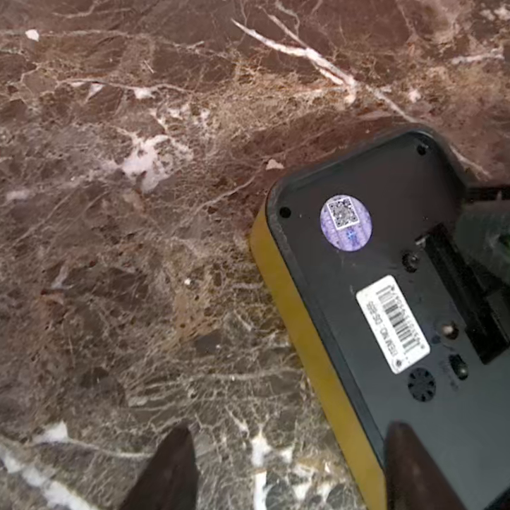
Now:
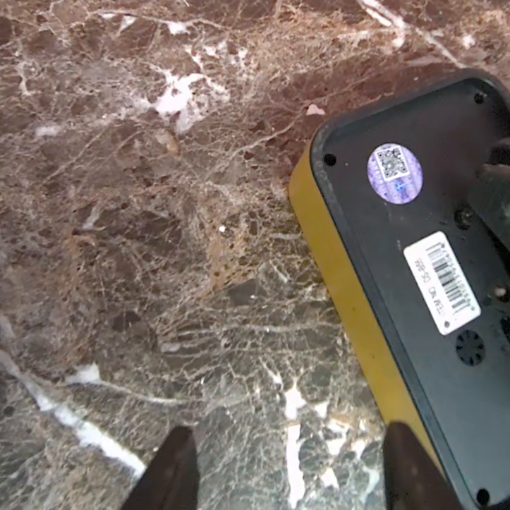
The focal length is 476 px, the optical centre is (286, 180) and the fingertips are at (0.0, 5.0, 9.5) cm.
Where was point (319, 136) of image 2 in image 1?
[274, 190]
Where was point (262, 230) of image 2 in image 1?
[225, 281]
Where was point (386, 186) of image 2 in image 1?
[338, 235]
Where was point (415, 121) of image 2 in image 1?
[364, 173]
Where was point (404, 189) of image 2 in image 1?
[355, 237]
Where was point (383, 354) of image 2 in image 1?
[340, 397]
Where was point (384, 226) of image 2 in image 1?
[337, 273]
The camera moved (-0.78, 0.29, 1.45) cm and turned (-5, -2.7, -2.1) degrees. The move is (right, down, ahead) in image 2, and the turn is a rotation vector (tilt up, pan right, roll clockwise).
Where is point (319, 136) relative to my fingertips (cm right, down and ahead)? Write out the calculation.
Match in image 1: (274, 190)
Lens distortion: small
Without the rotation = (274, 190) rotated by (5, 2.7, 2.1) degrees = (297, 148)
Parallax in x = 297 - 319 = -22 px
Pixels from centre = 297 - 286 = 11 px
Depth = (focal length · move right - pixels from centre · move ahead) / parallax = (476 · (-0.78) - 11 · 1.45) / (-22) = (-371.28 - 15.95) / (-22) = -387.23 / (-22) = 17.6 cm
Right of the camera = (x - centre x) · depth / focal length = (319 - 286) · 17.6 / 476 = 1.2 cm
Down from the camera = (y - centre y) · depth / focal length = (136 - 180) · 17.6 / 476 = -1.6 cm
Offset = (right, down, depth) - fingertips = (1.2, -1.6, 17.6) - (0.0, 5.0, 9.5) = (1.2, -6.6, 8.1) cm
Would closing now pinch that exact spot? no
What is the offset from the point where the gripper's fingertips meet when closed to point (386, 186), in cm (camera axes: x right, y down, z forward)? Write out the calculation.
Match in image 1: (338, 235)
Lens distortion: small
Without the rotation = (338, 235) rotated by (5, 2.7, 2.1) degrees = (359, 196)
Parallax in x = 359 - 386 = -27 px
Pixels from centre = 359 - 286 = 73 px
Depth = (focal length · move right - pixels from centre · move ahead) / parallax = (476 · (-0.78) - 73 · 1.45) / (-27) = (-371.28 - 105.85) / (-27) = -477.13 / (-27) = 17.7 cm
Right of the camera = (x - centre x) · depth / focal length = (386 - 286) · 17.7 / 476 = 3.7 cm
Down from the camera = (y - centre y) · depth / focal length = (186 - 180) · 17.7 / 476 = 0.2 cm
Offset = (right, down, depth) - fingertips = (3.7, 0.2, 17.7) - (0.0, 5.0, 9.5) = (3.7, -4.8, 8.2) cm
Would closing now pinch that exact spot? no
